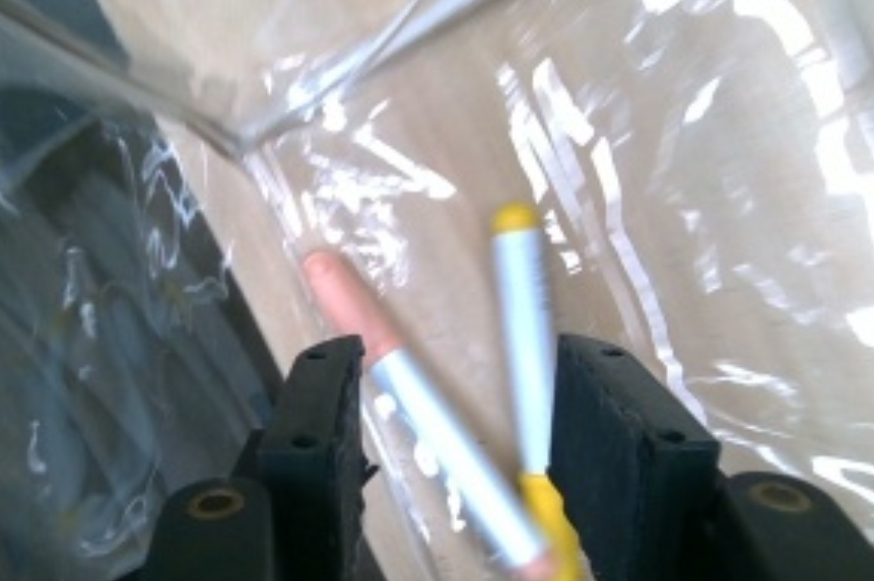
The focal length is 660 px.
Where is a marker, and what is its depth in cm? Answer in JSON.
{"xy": [348, 305], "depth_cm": 23.8}
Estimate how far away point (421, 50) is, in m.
0.232
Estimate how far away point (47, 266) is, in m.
0.297
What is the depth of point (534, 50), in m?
0.226
